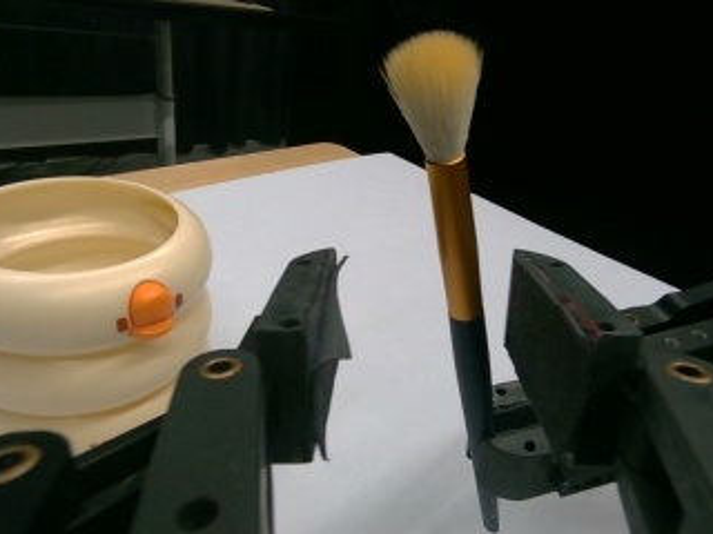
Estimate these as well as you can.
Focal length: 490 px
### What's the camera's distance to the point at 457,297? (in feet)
0.3 ft

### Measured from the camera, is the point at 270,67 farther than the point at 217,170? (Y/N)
Y

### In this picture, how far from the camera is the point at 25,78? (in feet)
4.7 ft

